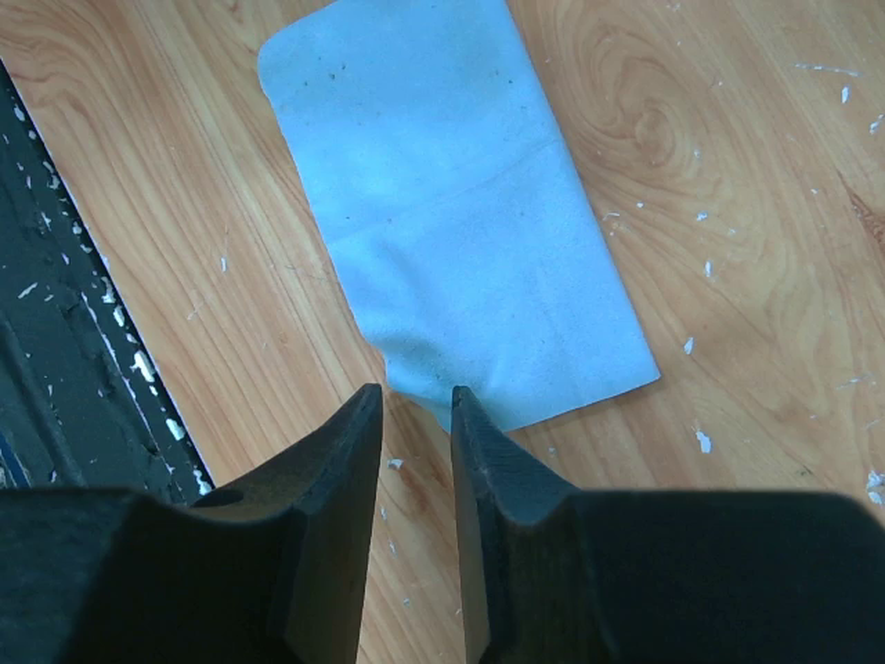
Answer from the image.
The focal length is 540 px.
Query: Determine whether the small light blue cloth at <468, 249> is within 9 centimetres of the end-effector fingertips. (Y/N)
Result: Y
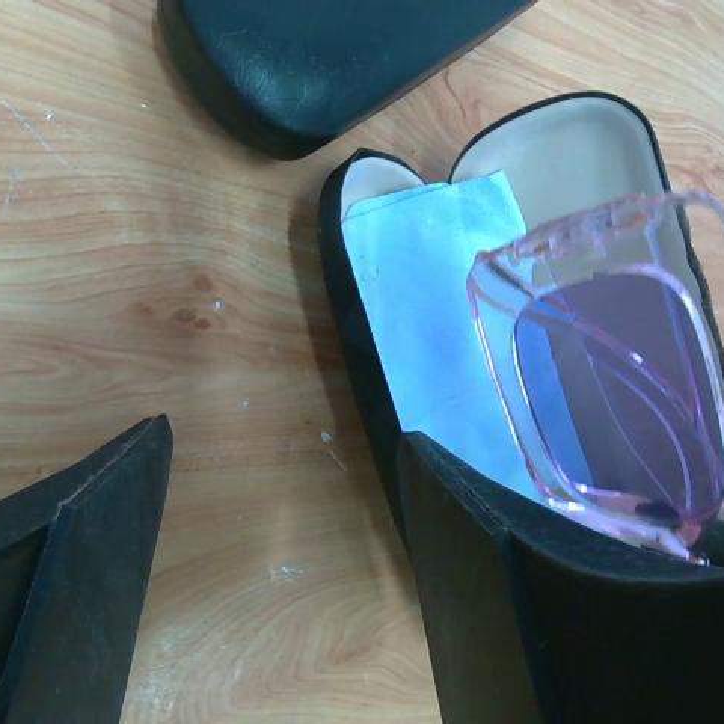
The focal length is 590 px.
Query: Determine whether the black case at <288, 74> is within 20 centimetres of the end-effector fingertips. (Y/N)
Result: Y
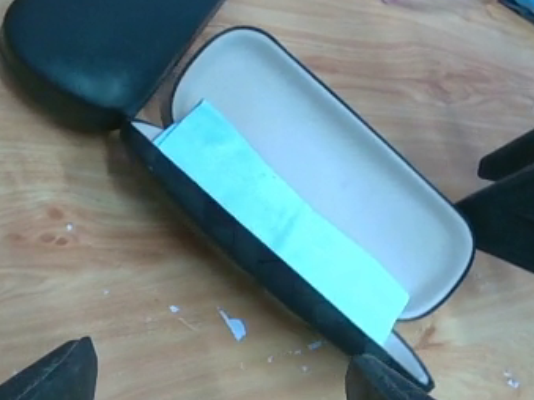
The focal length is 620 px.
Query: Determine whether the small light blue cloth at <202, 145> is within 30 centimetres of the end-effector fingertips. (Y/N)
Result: Y
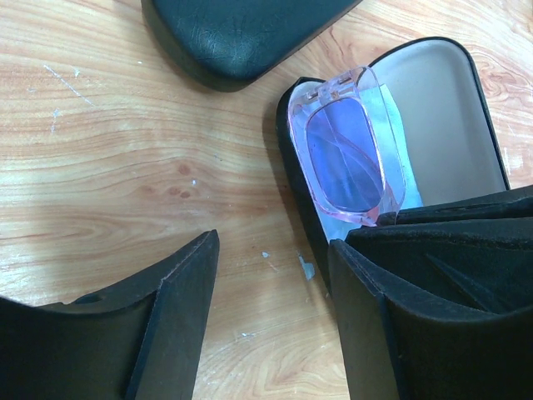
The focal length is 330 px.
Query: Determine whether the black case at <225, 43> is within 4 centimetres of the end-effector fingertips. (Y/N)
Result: N
